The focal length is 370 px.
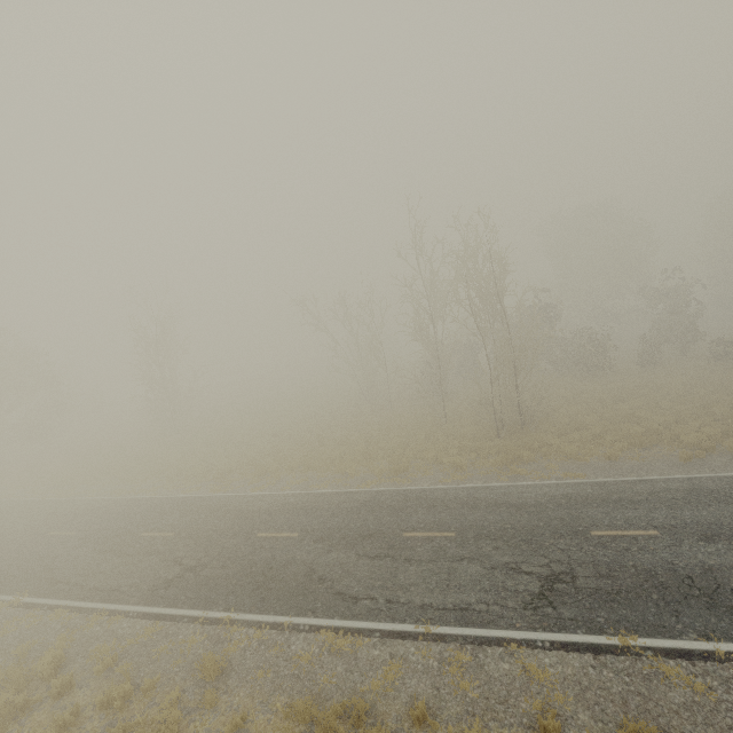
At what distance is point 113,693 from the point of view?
28.0ft

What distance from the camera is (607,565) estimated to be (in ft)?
32.5

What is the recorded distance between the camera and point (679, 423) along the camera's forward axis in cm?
1805

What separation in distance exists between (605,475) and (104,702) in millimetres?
17374

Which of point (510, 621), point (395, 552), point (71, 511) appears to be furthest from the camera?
point (71, 511)

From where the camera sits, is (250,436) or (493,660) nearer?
(493,660)

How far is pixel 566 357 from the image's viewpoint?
104 ft

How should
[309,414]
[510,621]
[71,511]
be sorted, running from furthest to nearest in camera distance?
[309,414] → [71,511] → [510,621]

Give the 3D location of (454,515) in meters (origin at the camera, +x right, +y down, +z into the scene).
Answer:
(3.20, 5.47, 13.41)

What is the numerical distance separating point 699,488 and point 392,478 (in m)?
11.5

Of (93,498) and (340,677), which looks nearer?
(340,677)

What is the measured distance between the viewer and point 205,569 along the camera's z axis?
1280 centimetres

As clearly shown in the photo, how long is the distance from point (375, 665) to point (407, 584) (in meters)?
2.34

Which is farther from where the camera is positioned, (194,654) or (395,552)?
(395,552)

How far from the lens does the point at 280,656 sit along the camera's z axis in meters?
9.16

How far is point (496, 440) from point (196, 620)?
51.3 ft

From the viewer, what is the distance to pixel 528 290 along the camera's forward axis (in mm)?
31062

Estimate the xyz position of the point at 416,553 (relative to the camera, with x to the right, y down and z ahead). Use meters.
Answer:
(1.59, 5.98, 11.70)

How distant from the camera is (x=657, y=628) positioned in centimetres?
804

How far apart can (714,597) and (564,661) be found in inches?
158
